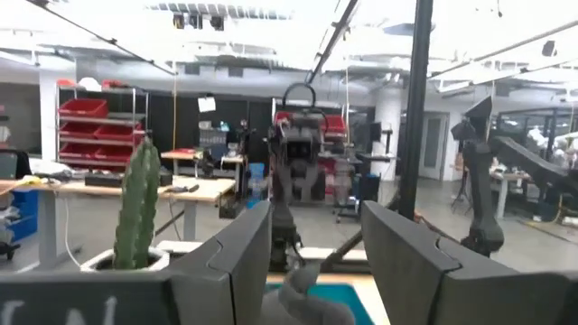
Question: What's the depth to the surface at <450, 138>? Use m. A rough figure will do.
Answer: around 5.6m

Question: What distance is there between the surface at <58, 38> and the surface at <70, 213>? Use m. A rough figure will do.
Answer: around 3.3m

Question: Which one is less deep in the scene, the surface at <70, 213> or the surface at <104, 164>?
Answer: the surface at <70, 213>

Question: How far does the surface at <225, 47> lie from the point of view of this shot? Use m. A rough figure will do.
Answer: around 5.0m

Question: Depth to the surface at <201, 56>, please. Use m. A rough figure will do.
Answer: around 5.3m

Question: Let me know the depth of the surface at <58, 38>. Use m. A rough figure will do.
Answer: around 5.0m

